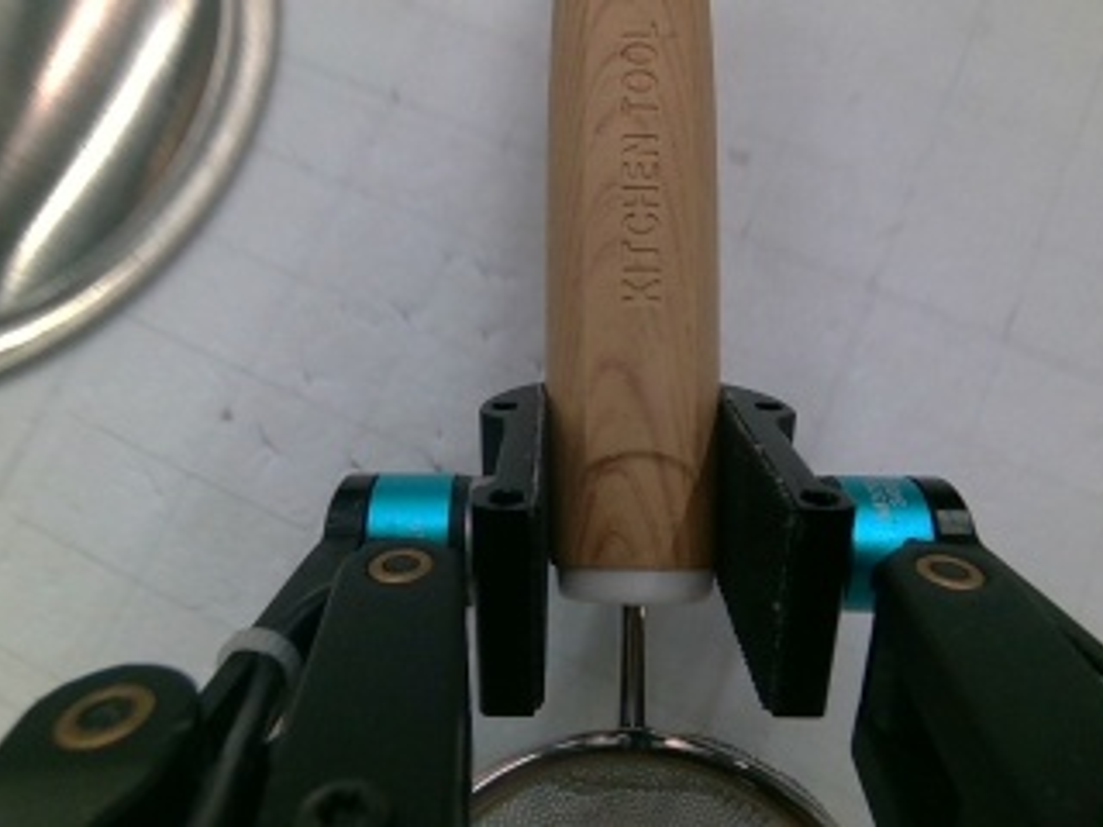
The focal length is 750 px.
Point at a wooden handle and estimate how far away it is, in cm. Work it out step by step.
Pixel: (632, 94)
Endpoints: (549, 301), (715, 301)
Apparent span = 715 - 549 = 166 px
Actual span ≈ 2.0 cm
Distance from the camera = focal length · actual span / apparent span = 750 · 2.0 / 166 = 9.0 cm
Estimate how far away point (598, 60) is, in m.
0.092
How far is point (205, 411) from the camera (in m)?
0.132
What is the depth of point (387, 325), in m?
0.134
